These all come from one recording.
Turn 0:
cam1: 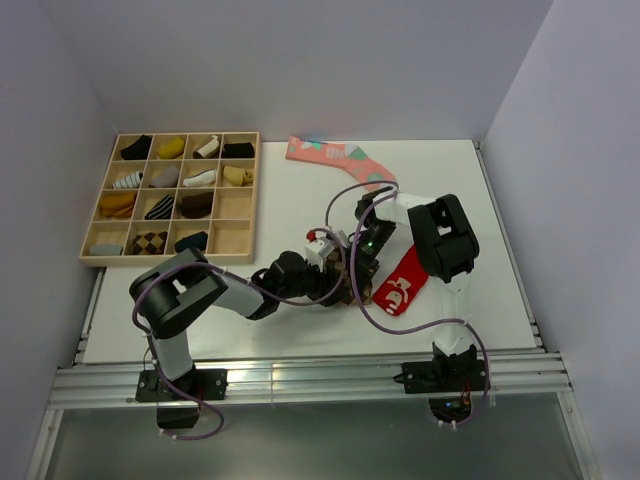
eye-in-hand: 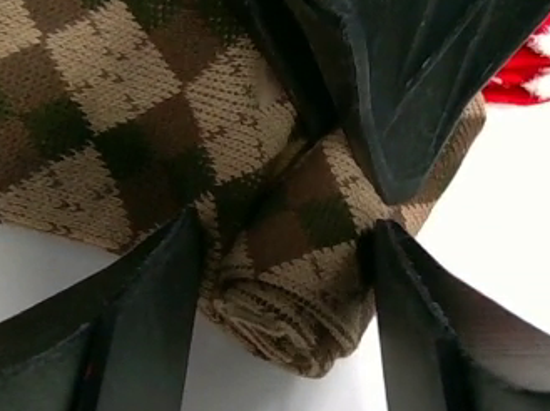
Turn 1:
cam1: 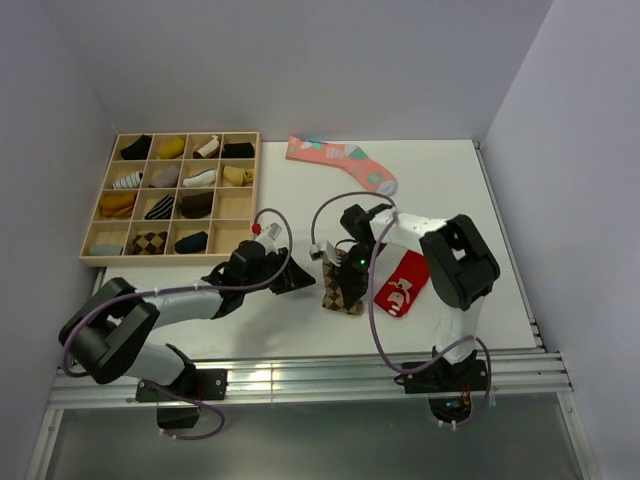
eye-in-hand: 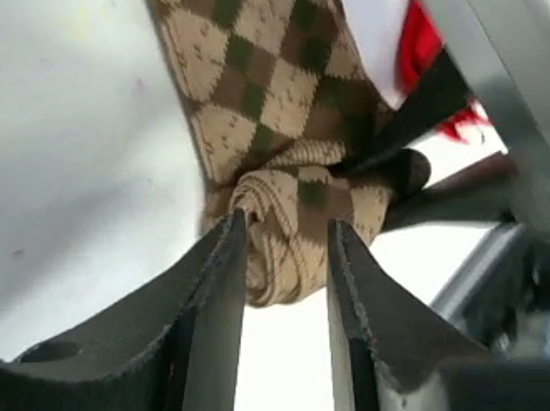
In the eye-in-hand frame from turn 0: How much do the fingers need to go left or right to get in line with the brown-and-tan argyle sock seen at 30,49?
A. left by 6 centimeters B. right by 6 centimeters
A.
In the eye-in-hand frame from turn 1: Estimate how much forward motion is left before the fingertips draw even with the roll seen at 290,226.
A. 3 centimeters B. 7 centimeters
A.
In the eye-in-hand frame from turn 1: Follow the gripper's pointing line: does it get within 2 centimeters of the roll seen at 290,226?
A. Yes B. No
B.
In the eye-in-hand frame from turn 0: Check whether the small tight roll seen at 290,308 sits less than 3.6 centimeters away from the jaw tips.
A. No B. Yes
B.
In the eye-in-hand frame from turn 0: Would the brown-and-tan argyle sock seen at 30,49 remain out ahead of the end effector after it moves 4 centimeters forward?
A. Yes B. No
B.
